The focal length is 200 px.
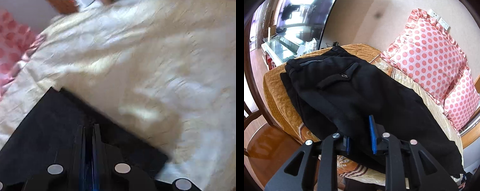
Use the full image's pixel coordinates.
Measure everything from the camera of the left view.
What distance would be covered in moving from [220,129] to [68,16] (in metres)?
0.379

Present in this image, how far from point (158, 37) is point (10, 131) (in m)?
0.258

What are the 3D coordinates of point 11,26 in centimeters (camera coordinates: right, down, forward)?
(-28.7, -18.8, 45.2)

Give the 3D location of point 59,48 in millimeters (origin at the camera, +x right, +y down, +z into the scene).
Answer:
(-105, -85, 334)

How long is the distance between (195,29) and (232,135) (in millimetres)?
105

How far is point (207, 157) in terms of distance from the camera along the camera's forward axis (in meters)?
0.111

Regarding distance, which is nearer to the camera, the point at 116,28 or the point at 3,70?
the point at 116,28

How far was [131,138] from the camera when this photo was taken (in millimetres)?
149

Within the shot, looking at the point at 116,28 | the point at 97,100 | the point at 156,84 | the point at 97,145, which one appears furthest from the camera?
the point at 116,28

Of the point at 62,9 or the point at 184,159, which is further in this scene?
the point at 62,9

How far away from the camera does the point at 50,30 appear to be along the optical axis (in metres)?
0.423

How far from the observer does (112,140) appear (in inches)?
6.18

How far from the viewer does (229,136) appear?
10.8 cm

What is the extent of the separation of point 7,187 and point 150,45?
17.5 centimetres

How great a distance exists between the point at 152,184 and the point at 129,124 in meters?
0.091

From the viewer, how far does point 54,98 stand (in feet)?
0.775

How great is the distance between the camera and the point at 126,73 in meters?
0.195

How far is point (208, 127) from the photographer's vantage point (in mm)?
121

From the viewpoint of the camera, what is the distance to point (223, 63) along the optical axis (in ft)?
0.447

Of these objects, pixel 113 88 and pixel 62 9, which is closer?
pixel 113 88

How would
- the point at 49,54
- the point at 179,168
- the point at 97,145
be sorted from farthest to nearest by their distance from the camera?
the point at 49,54 → the point at 179,168 → the point at 97,145

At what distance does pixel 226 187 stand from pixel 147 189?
0.201 feet

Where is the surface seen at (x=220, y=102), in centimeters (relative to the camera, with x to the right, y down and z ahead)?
(7.2, 0.6, 12.4)
